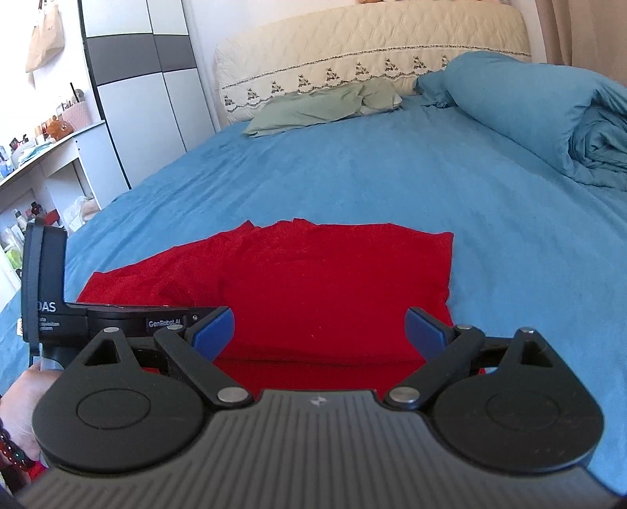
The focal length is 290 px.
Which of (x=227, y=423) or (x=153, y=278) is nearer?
(x=227, y=423)

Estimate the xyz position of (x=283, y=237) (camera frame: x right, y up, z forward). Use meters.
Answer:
(-0.044, 0.011, 0.365)

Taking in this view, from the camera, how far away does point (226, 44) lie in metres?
1.384

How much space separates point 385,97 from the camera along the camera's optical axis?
1.011 meters

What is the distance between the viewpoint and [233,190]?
0.591 metres

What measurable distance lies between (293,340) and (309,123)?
3.403 feet

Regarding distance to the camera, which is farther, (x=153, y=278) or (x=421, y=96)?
(x=421, y=96)

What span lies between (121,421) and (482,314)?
0.233m

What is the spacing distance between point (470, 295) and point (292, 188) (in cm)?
38.2

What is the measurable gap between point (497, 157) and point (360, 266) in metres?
0.360

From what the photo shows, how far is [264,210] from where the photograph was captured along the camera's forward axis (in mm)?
463

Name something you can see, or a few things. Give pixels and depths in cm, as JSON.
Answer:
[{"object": "bed", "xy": [353, 165], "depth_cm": 55.6}]

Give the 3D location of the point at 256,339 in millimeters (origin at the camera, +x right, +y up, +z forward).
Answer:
(-50, -75, 223)

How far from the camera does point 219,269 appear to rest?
33.3 cm

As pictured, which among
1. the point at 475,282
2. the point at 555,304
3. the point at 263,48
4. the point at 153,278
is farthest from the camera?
the point at 263,48

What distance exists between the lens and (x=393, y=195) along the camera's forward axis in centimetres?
40.8

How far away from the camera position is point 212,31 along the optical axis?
1419 mm

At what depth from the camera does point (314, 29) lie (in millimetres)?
1254
